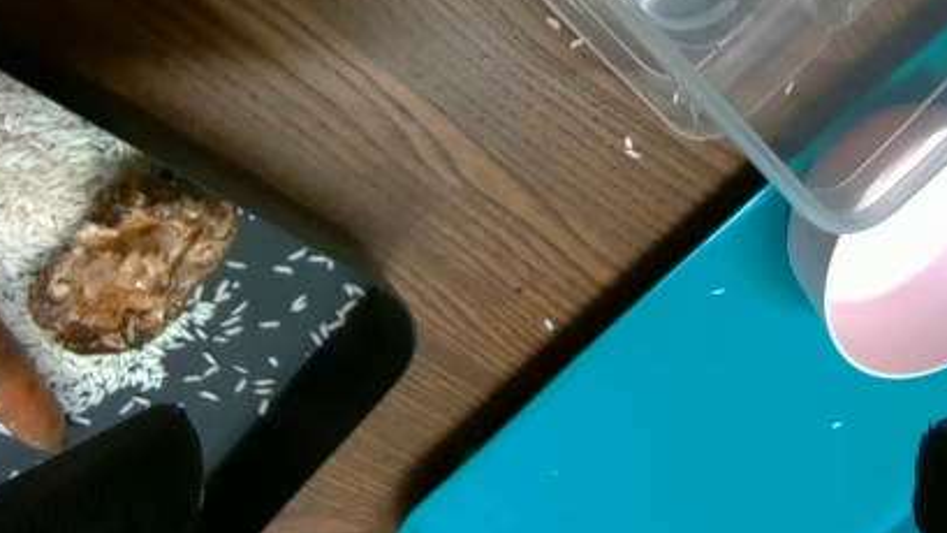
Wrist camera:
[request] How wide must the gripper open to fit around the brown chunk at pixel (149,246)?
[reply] Close to 3.6 centimetres.
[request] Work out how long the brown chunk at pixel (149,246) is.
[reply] Around 6.3 centimetres long.
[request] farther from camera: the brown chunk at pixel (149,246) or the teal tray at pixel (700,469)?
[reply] Farther: the teal tray
